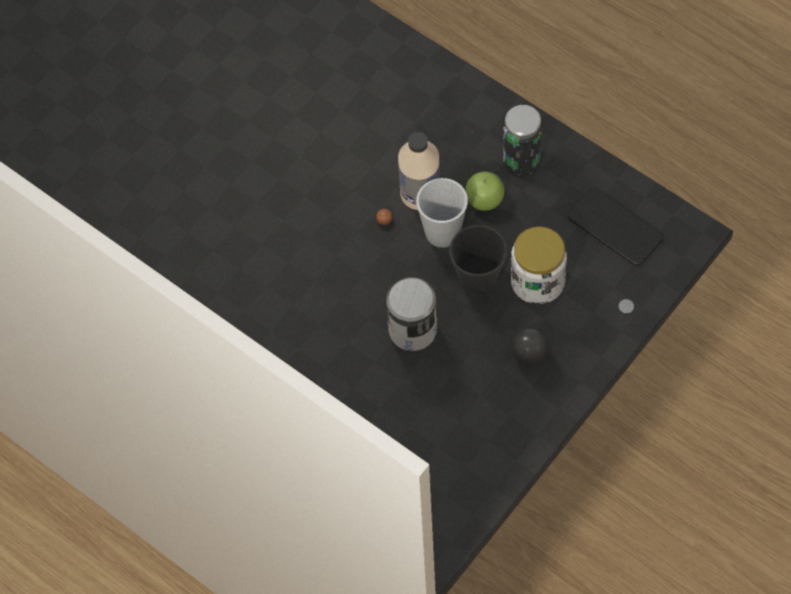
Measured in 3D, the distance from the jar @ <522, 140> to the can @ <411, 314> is 35 cm.
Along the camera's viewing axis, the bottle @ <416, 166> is 346 cm out.
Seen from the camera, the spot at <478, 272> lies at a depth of 350 cm.
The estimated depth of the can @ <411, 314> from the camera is 336 cm.
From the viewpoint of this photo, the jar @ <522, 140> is 349 cm away.
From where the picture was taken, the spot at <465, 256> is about 350 cm away.
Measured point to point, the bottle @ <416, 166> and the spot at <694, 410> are 100 cm apart.
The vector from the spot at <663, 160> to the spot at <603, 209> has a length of 94 cm.
